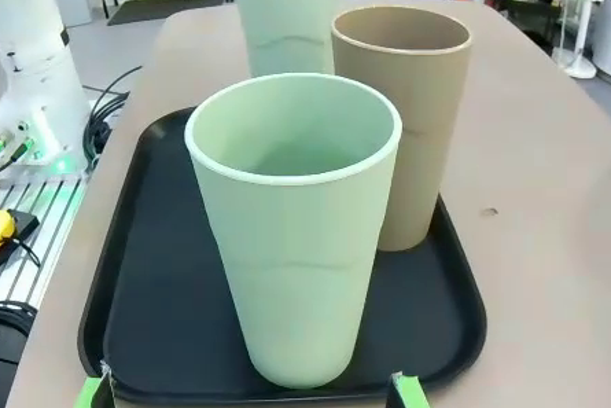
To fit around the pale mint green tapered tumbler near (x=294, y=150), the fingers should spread seven centimetres.
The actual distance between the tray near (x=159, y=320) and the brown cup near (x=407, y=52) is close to twenty-three centimetres.
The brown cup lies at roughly twenty-three centimetres from the camera.
